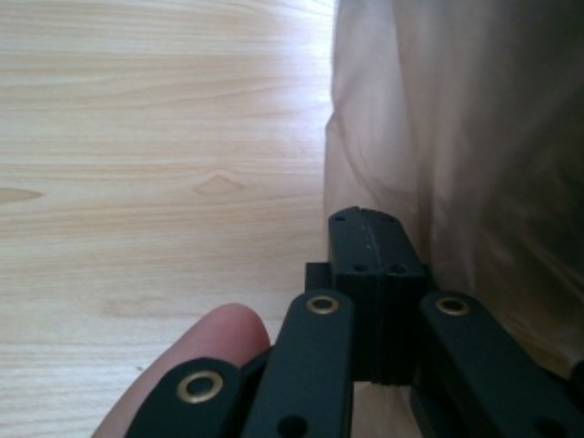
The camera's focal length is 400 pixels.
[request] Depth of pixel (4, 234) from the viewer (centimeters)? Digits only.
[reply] 16.5
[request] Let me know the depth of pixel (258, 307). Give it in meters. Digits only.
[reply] 0.154
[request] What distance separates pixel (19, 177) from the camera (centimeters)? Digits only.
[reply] 18.2
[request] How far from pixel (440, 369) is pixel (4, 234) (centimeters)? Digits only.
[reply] 17.2
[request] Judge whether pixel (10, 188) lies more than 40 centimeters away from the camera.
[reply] no
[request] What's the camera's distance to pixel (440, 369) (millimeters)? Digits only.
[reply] 62
